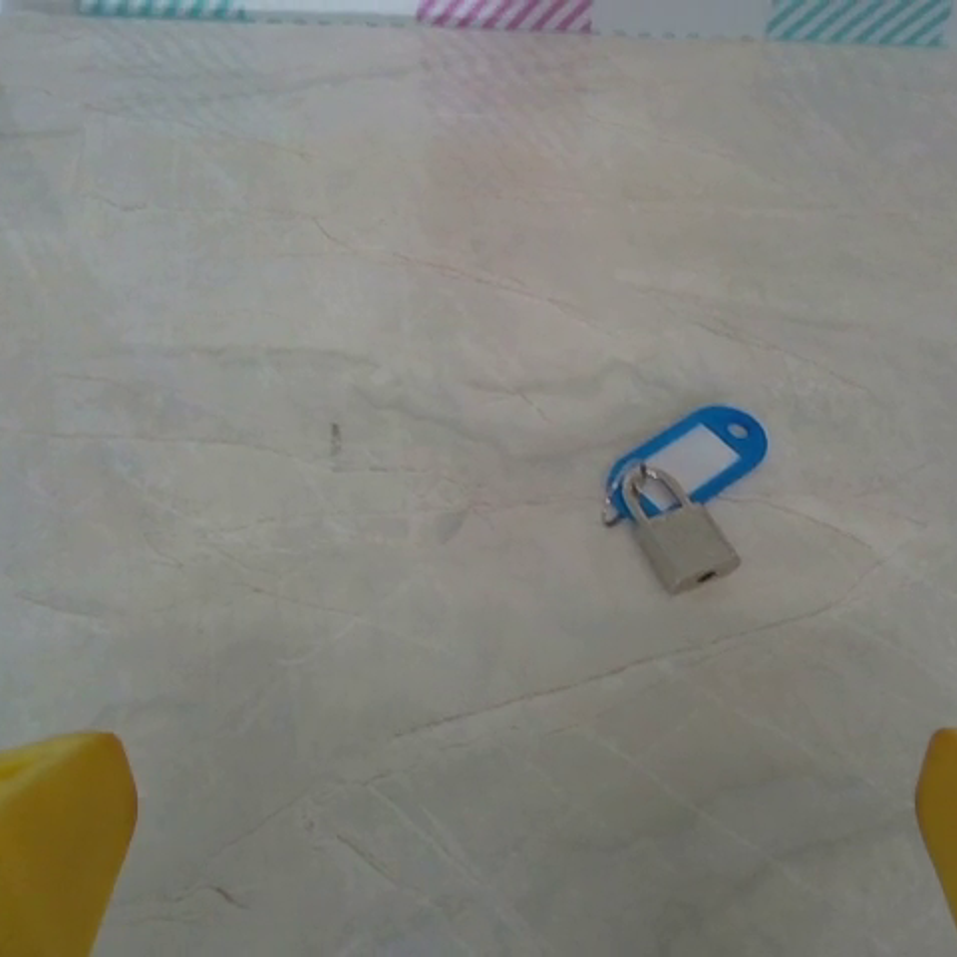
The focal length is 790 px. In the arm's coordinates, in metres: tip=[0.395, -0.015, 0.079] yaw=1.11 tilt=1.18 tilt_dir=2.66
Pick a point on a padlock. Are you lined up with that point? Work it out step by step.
Padlock: pixel (682, 543)
Spot straight below the gripper: (508, 904)
Offset right in the picture: about 0.040 m
Offset up in the picture: about 0.075 m
Picture right, in the arm's axes = (cos(yaw), sin(yaw)) = (cos(1.11), sin(1.11)) = (0.445, 0.896)
Picture up, in the arm's axes = (-sin(yaw), cos(yaw)) = (-0.896, 0.445)
Move = offset right * picture right + offset up * picture up = 0.040 * (0.445, 0.896) + 0.075 * (-0.896, 0.445) = (-0.049, 0.069) m
Goal = tip + move = (0.395, -0.015) + (-0.049, 0.069) = (0.346, 0.054) m
Distance to move = sqrt((-0.049)^2 + 0.069^2) = 0.085 m
Lined up (within 0.02 m)? 0.085 >= 0.02, so no
